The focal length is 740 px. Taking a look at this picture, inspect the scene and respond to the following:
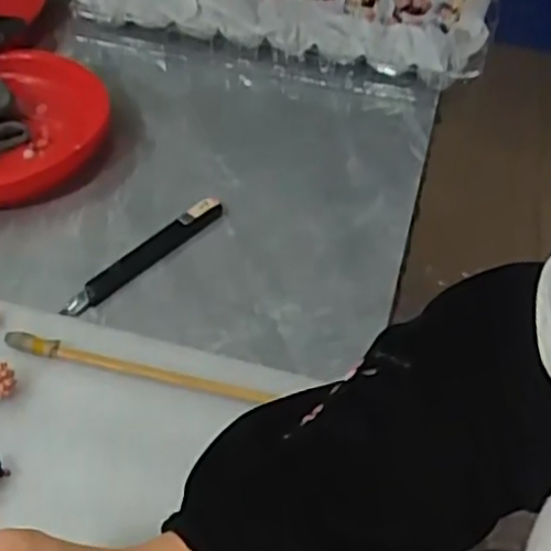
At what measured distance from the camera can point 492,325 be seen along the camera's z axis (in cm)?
37.9

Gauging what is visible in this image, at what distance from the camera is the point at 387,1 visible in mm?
728

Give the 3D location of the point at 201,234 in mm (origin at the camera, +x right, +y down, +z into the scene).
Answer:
(-53, -29, 522)

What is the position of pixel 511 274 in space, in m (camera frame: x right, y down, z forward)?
(0.122, 0.000, 0.383)

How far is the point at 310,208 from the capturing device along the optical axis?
0.551m

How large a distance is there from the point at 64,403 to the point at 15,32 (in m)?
0.495

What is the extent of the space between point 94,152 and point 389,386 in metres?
0.300

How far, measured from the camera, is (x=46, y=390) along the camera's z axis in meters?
0.427

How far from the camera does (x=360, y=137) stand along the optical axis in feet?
2.025

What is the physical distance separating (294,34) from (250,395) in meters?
0.385

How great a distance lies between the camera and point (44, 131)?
575 millimetres

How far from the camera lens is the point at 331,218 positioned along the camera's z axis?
1.779ft

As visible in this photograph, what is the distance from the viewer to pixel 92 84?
2.040 feet

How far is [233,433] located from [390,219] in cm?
24.3

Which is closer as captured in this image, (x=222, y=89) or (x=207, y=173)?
(x=207, y=173)

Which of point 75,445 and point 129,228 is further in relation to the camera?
point 129,228

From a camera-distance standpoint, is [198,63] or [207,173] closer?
[207,173]

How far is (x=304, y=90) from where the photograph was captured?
2.205 ft

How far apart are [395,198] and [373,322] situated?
0.416 ft

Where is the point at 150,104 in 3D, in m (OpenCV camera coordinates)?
(-0.109, -0.150, 0.641)

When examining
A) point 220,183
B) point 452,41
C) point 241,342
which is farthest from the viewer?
point 452,41

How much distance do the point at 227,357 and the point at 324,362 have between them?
59 millimetres

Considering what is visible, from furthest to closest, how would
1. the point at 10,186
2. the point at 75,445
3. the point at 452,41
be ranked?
the point at 452,41
the point at 10,186
the point at 75,445
